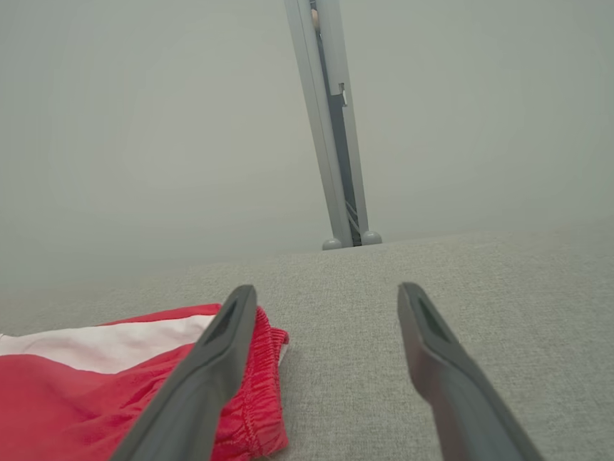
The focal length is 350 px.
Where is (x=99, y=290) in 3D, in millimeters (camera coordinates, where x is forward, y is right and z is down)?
(406, -239, 69)

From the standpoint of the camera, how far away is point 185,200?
691 millimetres

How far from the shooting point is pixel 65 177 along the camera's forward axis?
0.695 metres

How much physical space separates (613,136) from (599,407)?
0.580m

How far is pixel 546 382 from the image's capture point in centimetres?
17.1

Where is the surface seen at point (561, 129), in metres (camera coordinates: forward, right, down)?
(0.558, 0.407, -0.162)

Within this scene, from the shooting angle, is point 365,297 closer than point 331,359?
No

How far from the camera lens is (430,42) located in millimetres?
539

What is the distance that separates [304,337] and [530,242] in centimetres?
22.5

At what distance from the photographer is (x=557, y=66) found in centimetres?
52.4

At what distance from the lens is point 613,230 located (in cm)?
30.7

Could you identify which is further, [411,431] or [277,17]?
[277,17]

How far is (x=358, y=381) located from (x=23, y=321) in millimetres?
371

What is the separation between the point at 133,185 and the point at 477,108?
0.620m

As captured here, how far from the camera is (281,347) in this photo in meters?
0.208

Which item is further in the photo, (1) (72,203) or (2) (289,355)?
(1) (72,203)

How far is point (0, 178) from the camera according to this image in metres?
0.706

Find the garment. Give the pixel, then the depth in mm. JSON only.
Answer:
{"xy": [43, 399], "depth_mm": 203}
